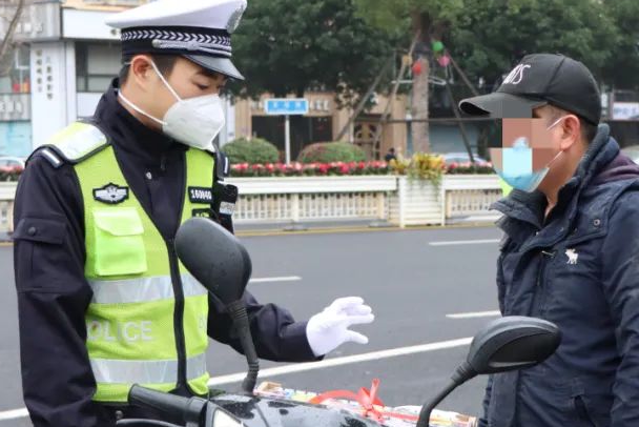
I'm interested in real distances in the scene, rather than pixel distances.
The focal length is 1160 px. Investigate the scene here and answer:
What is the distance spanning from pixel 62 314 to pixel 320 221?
1834 centimetres

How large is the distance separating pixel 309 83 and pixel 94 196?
130 ft

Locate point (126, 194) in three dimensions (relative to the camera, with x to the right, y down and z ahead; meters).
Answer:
(-0.44, -0.04, 2.62)

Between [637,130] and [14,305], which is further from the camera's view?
[637,130]

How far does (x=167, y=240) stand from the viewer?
104 inches

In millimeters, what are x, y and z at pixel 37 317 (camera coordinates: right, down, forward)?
(-597, 219, 2443)

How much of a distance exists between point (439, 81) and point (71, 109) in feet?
45.5

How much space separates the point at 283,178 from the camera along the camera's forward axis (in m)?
20.4

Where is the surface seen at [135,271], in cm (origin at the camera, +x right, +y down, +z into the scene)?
(-41, 13, 258)

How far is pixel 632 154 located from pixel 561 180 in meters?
15.1

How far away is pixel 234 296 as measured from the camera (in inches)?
88.5

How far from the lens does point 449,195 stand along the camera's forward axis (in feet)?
71.5

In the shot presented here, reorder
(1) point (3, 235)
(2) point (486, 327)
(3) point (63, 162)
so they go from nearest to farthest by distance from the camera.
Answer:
(2) point (486, 327) < (3) point (63, 162) < (1) point (3, 235)

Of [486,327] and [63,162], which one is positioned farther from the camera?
[63,162]

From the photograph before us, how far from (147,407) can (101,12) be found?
41544 mm

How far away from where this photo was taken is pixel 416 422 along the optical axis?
7.35 ft

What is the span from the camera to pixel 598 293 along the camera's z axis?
8.25 feet

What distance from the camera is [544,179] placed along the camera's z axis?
2629 millimetres

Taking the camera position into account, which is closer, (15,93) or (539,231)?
(539,231)

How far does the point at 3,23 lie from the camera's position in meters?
40.9

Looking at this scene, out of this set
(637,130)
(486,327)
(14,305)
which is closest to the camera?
(486,327)

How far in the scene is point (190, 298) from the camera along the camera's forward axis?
2.67 m

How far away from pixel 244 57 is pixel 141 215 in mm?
37907
